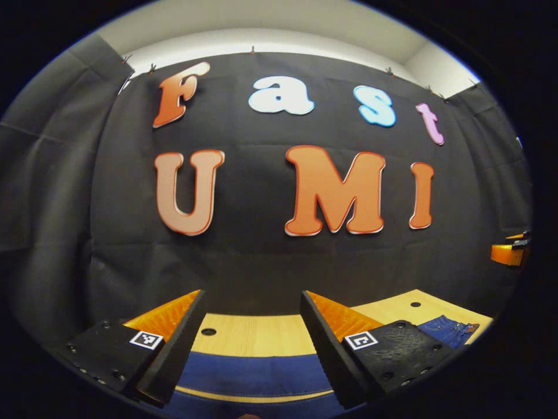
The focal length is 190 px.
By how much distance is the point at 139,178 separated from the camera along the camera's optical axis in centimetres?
56.2

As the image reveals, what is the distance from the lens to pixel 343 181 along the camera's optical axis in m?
0.599

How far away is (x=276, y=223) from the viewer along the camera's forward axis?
60.6 centimetres

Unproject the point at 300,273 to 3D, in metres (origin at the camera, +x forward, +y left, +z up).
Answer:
(0.635, -0.084, -0.262)

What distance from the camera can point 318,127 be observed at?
0.591 meters

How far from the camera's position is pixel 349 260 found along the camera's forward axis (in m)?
0.641

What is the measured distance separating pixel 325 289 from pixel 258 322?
0.303 m

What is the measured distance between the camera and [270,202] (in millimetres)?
597

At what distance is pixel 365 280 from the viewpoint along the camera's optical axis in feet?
2.137

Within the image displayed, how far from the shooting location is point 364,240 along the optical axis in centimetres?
63.2

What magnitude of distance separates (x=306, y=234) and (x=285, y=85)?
64.9cm

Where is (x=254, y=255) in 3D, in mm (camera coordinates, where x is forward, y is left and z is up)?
(622, 83, -180)

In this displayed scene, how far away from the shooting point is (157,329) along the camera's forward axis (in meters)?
0.064

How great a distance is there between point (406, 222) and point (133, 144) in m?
1.144

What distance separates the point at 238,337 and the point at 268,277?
28.5 cm

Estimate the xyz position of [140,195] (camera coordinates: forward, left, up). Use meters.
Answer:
(0.571, 0.527, 0.067)

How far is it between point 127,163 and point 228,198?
46.8cm

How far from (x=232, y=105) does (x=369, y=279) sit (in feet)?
3.044
